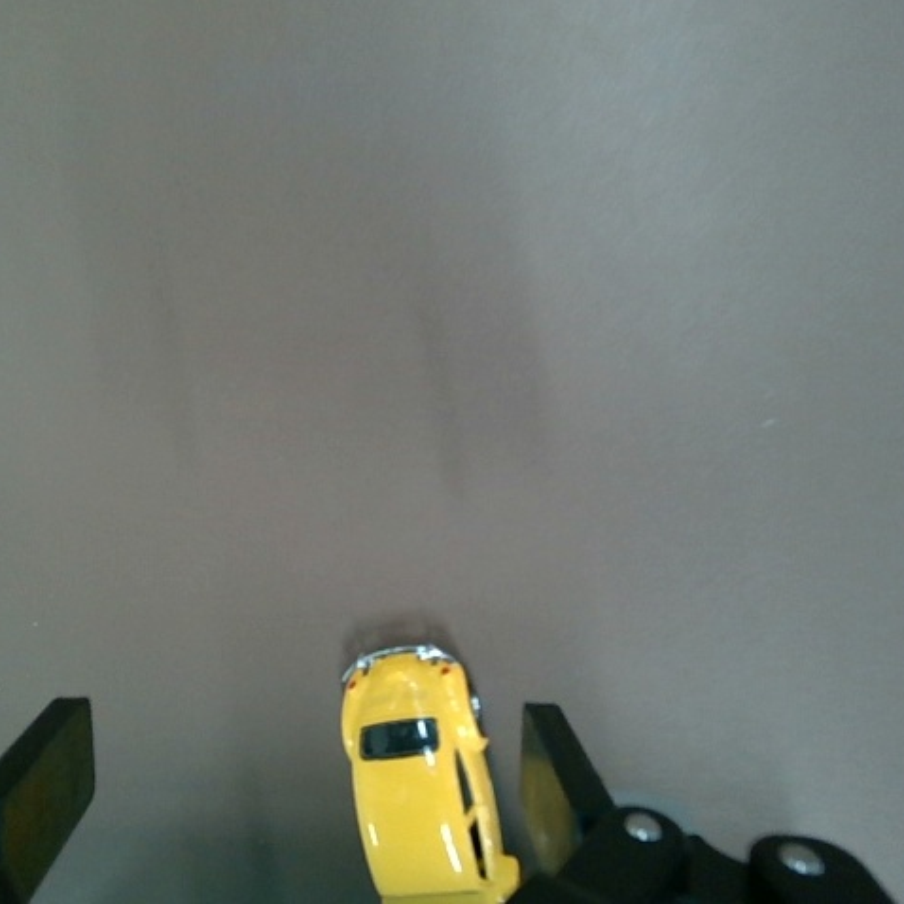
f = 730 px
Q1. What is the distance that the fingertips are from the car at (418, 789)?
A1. 0.074 m.

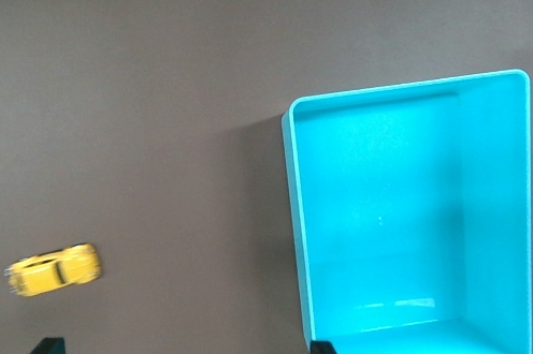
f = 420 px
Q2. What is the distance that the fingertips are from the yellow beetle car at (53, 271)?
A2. 0.390 m.

